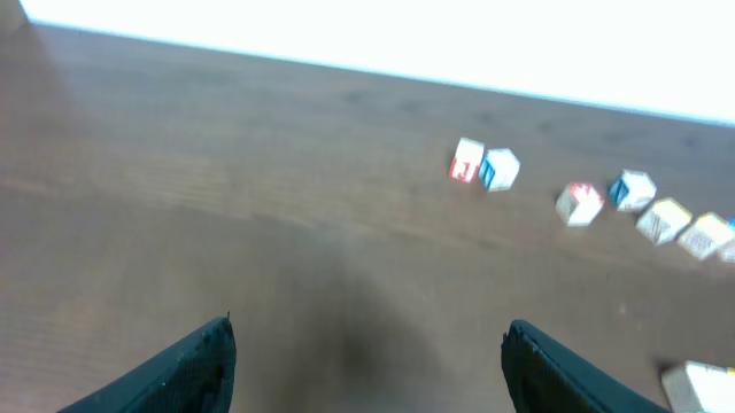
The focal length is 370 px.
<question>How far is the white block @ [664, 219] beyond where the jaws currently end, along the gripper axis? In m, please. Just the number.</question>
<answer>0.277</answer>
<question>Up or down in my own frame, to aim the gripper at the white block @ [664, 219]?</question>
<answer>down</answer>
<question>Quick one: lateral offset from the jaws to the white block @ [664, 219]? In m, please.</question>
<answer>right 0.313</answer>
